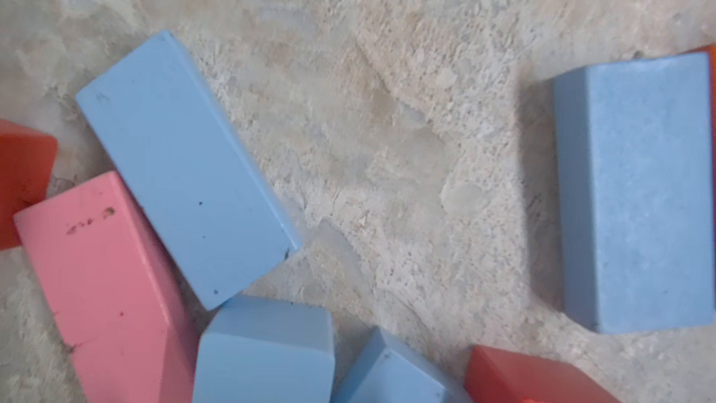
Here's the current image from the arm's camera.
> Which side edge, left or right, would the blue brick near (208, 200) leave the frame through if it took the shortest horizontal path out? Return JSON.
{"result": "left"}
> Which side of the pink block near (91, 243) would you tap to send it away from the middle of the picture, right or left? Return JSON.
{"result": "right"}
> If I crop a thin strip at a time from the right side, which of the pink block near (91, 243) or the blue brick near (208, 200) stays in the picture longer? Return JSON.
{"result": "the pink block"}
